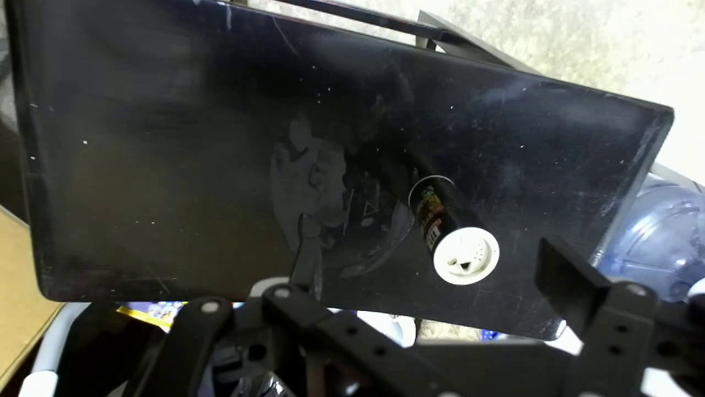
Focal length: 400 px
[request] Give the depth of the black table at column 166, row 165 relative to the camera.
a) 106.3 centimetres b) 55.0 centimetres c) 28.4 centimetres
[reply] c) 28.4 centimetres
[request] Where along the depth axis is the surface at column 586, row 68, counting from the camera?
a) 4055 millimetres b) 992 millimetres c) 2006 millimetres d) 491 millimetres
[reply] b) 992 millimetres
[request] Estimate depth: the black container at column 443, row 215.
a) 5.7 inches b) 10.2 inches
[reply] b) 10.2 inches
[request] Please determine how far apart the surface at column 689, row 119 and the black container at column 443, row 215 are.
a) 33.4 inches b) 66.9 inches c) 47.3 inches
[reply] c) 47.3 inches
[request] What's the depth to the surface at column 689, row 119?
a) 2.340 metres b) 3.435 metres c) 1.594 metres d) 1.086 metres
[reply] d) 1.086 metres
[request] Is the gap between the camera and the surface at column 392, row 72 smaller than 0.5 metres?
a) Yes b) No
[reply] a) Yes
